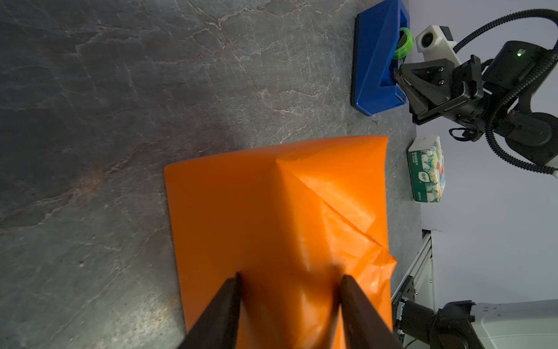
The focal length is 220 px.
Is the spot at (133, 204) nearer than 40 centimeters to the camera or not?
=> yes
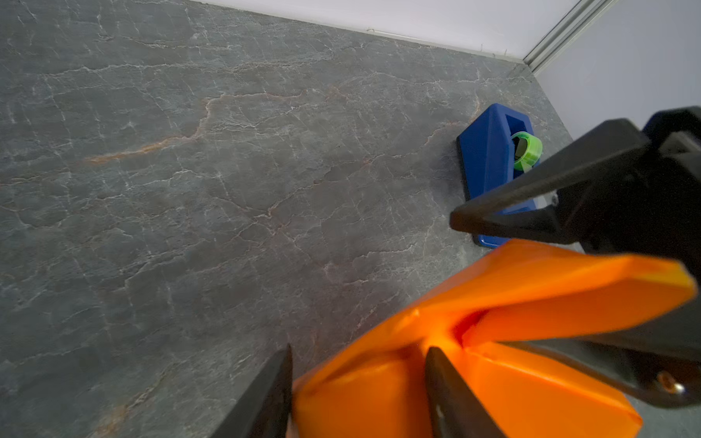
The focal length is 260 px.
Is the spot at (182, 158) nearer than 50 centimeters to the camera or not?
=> yes
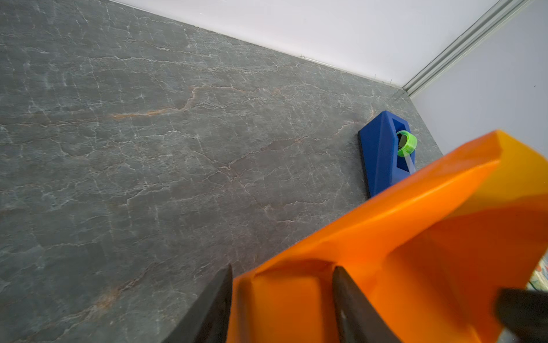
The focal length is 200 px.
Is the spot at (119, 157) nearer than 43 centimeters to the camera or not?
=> yes
